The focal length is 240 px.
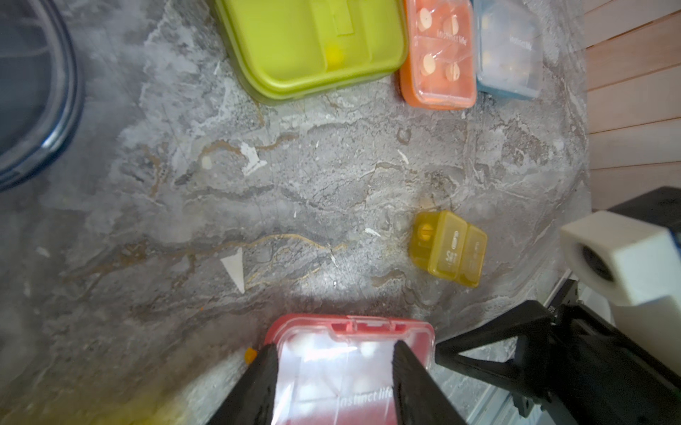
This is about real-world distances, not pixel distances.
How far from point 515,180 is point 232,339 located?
0.294m

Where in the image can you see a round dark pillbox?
[36,92]

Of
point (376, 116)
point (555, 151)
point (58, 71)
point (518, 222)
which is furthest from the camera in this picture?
point (555, 151)

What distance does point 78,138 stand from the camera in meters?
0.082

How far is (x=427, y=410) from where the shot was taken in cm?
6.1

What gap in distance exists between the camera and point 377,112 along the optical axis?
151 millimetres

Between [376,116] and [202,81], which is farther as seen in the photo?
[376,116]

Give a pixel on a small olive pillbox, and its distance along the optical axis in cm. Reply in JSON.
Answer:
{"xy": [448, 248], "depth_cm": 15.6}

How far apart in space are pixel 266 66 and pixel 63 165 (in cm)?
7.8

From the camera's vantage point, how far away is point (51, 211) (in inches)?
3.13

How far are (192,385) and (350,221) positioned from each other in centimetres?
10.5

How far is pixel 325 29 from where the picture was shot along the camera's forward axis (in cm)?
10.5

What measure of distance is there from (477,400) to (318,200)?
0.833 ft

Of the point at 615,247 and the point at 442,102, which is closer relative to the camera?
the point at 615,247

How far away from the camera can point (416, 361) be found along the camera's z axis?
7.9 centimetres

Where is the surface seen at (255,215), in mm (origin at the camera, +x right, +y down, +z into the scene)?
(-38, -1, 115)

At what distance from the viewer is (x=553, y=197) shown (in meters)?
0.314

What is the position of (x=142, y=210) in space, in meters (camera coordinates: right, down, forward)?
(-0.074, -0.003, 0.092)

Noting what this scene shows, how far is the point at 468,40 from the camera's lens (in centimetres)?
16.3
